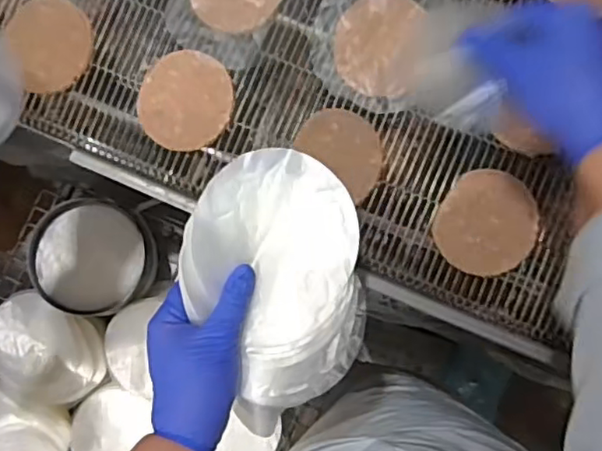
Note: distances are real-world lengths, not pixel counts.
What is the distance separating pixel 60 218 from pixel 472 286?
506mm

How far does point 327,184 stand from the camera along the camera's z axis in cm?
44.5

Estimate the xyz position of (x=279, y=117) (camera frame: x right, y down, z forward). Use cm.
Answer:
(-2.0, -9.4, 54.4)

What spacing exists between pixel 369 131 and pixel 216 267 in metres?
0.19

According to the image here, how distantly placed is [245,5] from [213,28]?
0.110 ft

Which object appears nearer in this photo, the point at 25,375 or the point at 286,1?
the point at 286,1

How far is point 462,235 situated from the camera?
20.81 inches

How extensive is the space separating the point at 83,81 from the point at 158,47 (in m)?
0.07

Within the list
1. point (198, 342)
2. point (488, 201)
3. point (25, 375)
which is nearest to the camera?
point (198, 342)

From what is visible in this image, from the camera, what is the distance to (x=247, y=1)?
54.1 cm

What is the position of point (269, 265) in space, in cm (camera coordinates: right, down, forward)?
(-2.4, 2.9, 44.8)

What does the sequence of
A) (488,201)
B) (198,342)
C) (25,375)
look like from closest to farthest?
(198,342)
(488,201)
(25,375)

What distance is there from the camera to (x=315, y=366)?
443 millimetres

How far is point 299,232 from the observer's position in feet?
1.47

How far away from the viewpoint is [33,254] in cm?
75.3

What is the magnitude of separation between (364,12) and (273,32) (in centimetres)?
7.9

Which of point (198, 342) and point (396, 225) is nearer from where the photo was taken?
point (198, 342)

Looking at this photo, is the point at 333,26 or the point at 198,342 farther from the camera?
the point at 333,26

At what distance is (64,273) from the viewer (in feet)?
2.47

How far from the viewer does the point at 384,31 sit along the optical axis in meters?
0.54

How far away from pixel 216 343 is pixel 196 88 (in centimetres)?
22.7

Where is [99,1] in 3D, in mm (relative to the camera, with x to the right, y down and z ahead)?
(-178, -198, 539)

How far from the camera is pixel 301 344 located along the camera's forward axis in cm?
44.3
